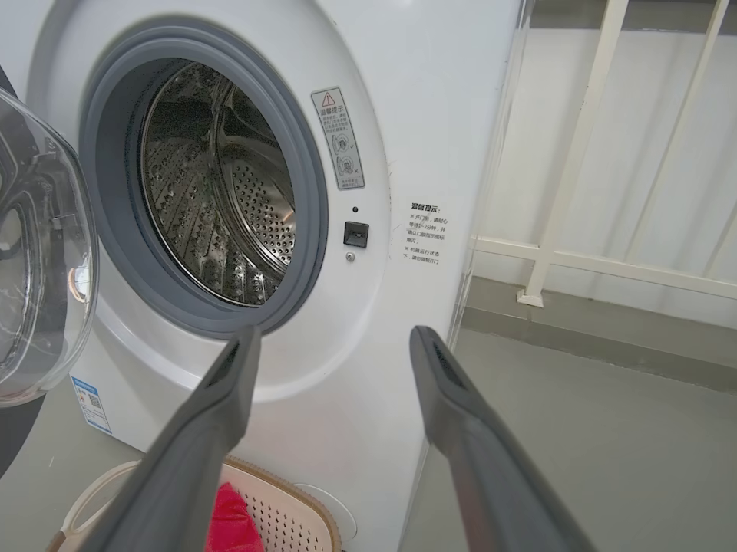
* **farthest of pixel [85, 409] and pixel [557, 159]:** pixel [557, 159]
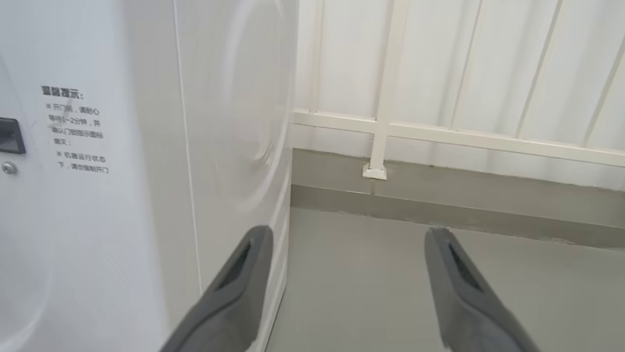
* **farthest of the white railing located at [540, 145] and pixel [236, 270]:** white railing located at [540, 145]
